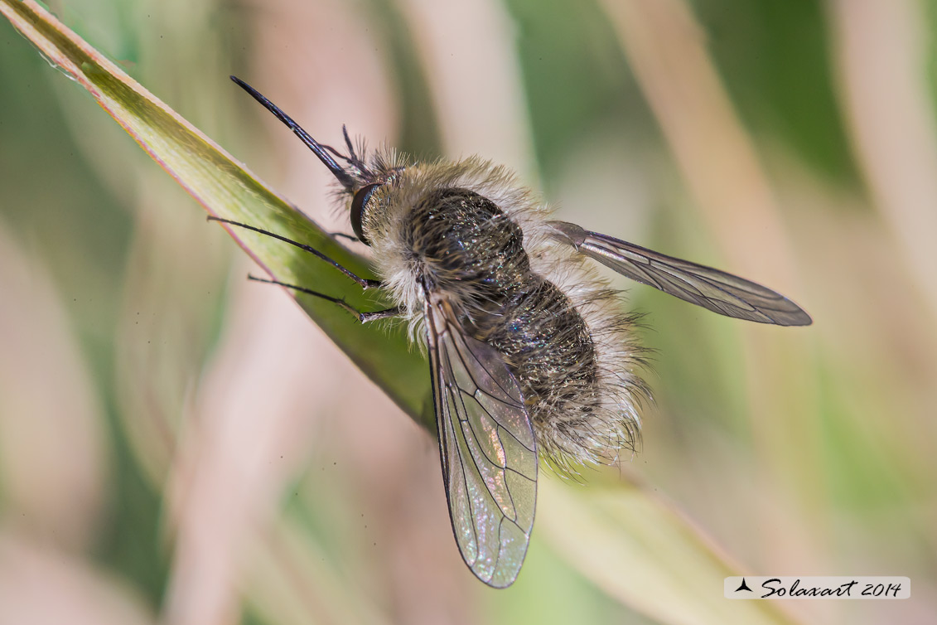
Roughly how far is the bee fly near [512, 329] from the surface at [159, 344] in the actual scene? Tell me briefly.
I get 1.1 cm.
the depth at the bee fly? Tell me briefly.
I'd estimate 1.9 cm.
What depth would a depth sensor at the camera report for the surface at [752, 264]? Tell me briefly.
Depth: 2.7 cm.
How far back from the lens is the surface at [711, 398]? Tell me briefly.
I'd estimate 2.6 cm.
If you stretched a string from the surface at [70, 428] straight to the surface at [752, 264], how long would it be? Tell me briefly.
About 2.4 cm, straight-line.
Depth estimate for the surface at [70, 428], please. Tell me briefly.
2.0 cm from the camera.
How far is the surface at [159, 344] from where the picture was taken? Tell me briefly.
Approximately 2.2 cm.
